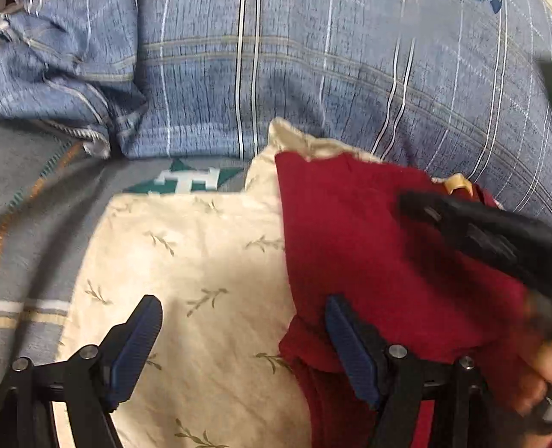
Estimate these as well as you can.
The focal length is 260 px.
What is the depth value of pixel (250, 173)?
About 0.230 m
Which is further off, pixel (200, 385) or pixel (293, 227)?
Pixel (293, 227)
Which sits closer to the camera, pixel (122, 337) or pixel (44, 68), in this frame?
Pixel (122, 337)
